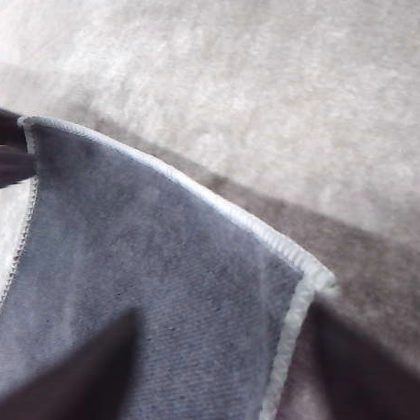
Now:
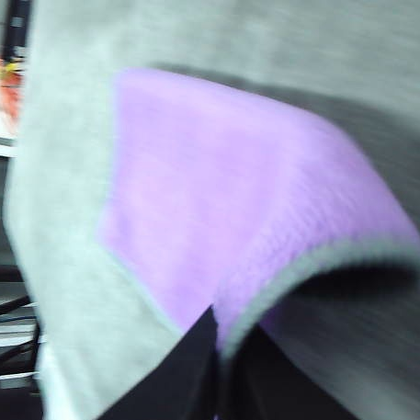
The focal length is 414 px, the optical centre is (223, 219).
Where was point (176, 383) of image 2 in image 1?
on the gripper
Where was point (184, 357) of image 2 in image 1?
on the gripper
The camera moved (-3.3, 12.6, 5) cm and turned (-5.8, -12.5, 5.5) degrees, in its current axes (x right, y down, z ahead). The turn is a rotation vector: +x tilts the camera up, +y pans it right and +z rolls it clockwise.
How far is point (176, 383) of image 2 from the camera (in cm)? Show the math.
Match in image 1: it moves with the camera, so can't triangulate
Depth ≈ 8.0 cm
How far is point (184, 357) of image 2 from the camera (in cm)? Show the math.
Match in image 1: it moves with the camera, so can't triangulate
Depth ≈ 9.1 cm
